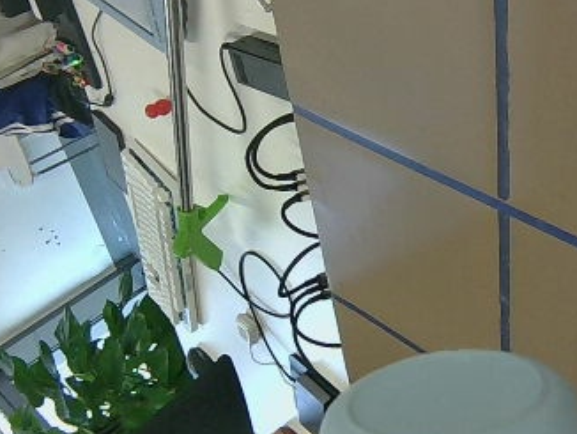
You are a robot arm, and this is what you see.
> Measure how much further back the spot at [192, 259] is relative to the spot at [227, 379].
0.325 metres
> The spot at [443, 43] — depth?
0.555 metres
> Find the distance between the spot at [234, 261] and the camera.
1.275 metres
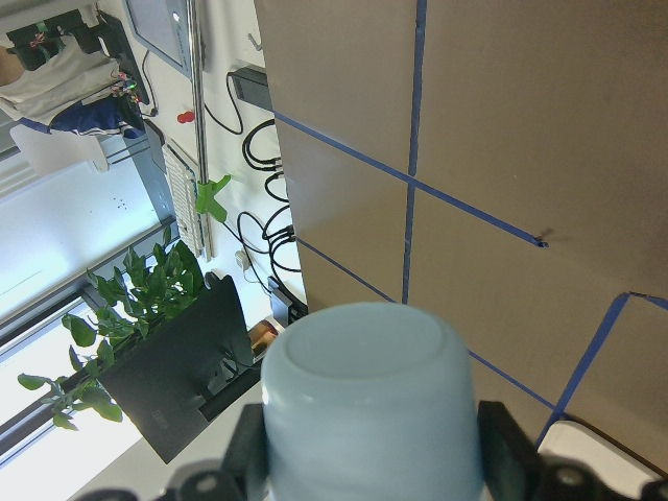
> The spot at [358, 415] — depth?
0.109 metres
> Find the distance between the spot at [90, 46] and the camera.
1.061 metres
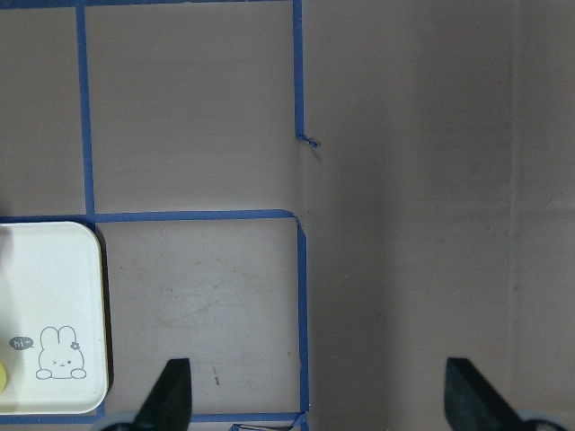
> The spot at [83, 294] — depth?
0.480 metres
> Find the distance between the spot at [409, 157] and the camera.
0.470 metres
